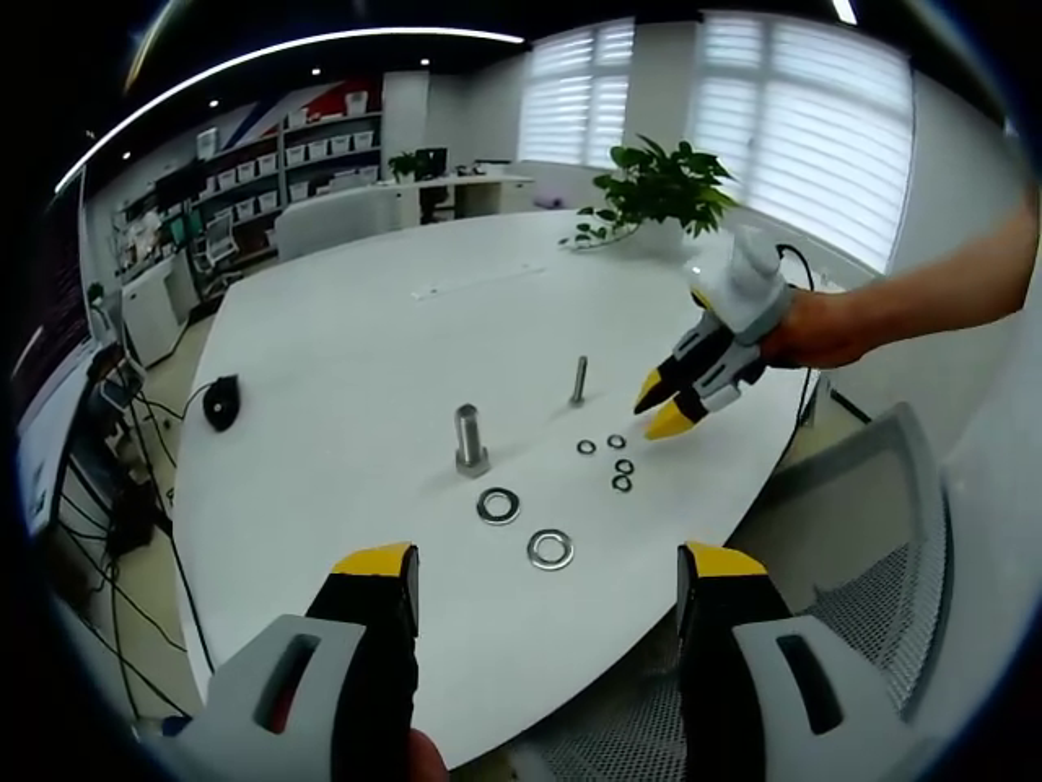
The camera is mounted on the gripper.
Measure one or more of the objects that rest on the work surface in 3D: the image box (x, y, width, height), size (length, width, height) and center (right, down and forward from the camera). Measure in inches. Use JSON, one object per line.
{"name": "large metal bolt", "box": [454, 404, 36, 75], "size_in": [1.0, 0.8, 2.6], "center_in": [-1.7, 1.8, 11.2]}

